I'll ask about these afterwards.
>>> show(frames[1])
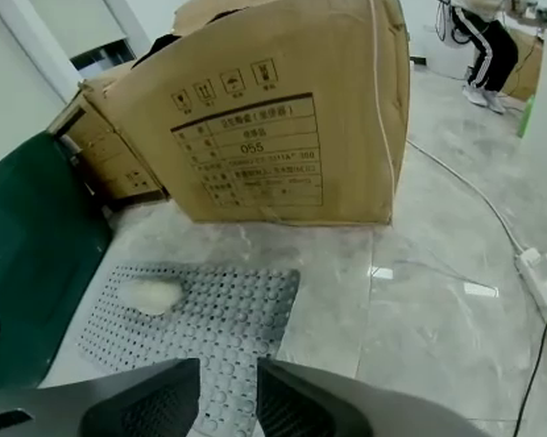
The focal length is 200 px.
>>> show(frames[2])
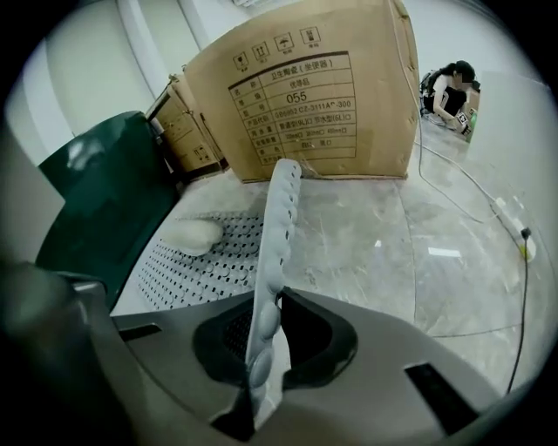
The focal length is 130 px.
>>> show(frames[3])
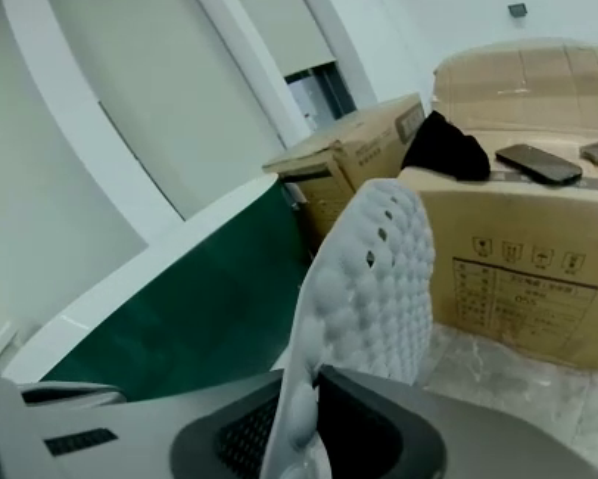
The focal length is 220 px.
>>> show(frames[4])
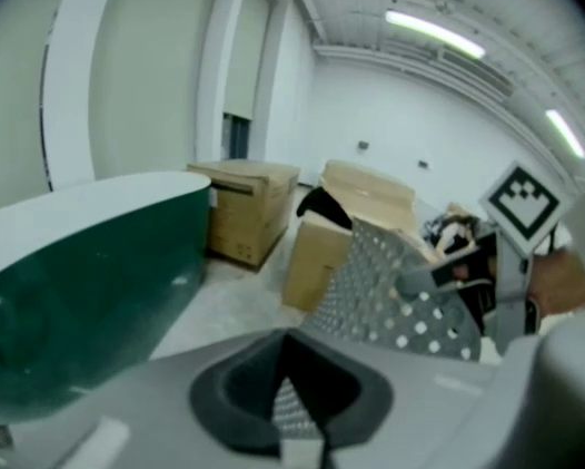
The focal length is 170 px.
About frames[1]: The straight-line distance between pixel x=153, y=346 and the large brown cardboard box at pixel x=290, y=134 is 20.7 in.
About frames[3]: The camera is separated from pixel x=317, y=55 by 57.4 in.
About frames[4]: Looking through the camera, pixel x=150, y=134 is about 30.1 in away.
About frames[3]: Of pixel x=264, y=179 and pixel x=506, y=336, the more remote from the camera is pixel x=264, y=179.
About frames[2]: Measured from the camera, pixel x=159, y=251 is 14.9 in away.
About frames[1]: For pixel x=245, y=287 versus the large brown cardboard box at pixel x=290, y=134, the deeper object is pixel x=245, y=287.
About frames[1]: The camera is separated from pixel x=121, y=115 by 13.7 in.
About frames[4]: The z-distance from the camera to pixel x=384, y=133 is 100.4 in.
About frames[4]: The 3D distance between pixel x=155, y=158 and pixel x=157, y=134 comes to 6.3 in.
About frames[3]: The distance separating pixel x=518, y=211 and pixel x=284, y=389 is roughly 15.2 in.
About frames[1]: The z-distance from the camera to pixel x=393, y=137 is 12.5 in.
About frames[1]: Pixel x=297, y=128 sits 13.5 in from the camera.
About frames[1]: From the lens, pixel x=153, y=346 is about 13.1 in away.
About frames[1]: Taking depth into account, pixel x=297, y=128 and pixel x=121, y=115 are 14.4 in apart.
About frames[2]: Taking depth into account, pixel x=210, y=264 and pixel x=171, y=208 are 21.2 in apart.
